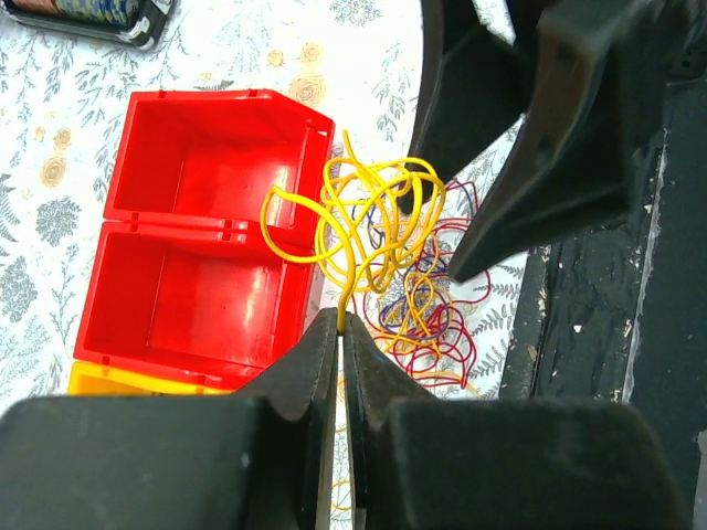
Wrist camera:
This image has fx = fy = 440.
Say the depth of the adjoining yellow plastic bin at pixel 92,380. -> 36.0 cm
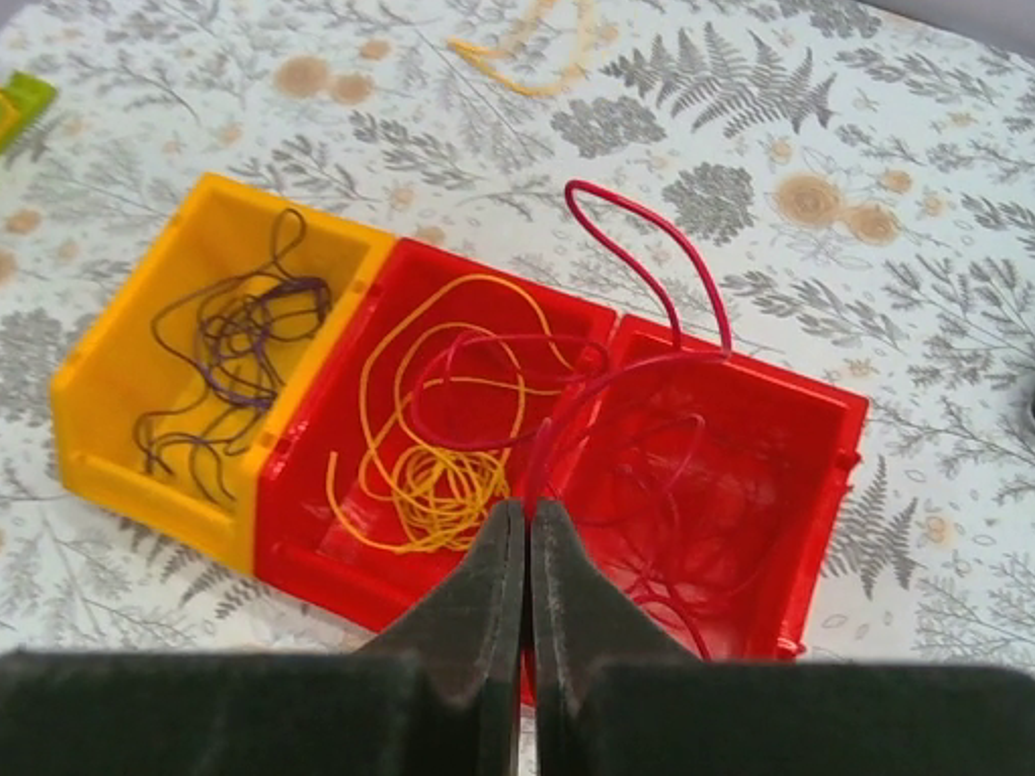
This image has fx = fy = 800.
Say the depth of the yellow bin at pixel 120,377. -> 41.1 cm
